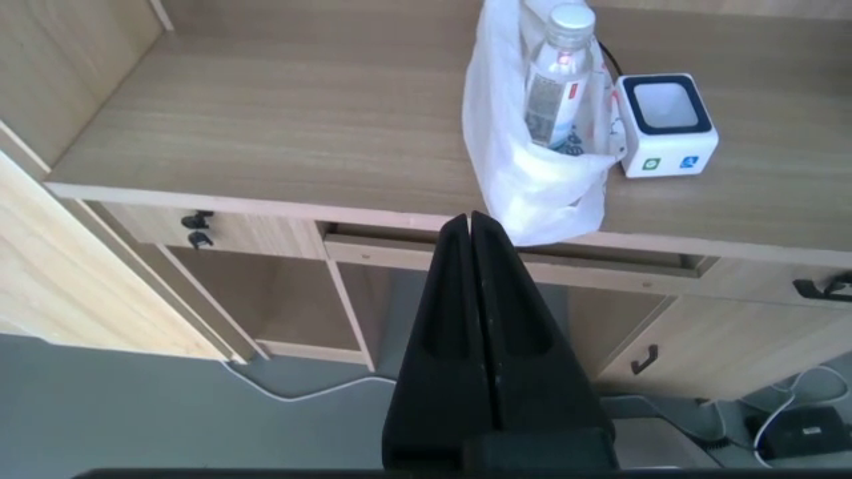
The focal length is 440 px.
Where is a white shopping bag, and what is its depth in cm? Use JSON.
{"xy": [542, 185], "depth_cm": 38.7}
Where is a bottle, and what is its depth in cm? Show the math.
Position in the image: (561, 65)
Opposite edges: (530, 64), (587, 83)
Apparent size = √((587 − 530)² + (83 − 64)²) = 60 px
Real size ≈ 5.6 cm
Depth = focal length × real size / apparent size = 440 × 5.6 / 60 = 41.1 cm
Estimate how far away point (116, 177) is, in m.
0.495
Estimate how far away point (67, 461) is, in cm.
96.9
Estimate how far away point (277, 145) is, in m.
0.523
